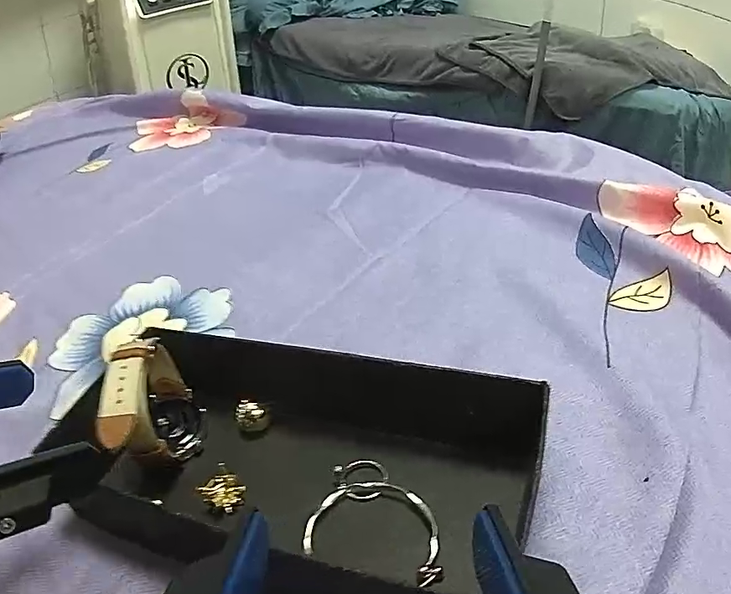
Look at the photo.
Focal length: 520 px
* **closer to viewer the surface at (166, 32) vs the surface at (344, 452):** the surface at (344, 452)
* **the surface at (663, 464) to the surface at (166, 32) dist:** 1.560m
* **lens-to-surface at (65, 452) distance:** 0.126m
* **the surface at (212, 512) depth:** 0.198m
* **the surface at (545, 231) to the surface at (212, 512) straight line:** 0.288m
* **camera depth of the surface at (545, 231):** 0.357m
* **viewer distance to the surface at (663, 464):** 0.182m
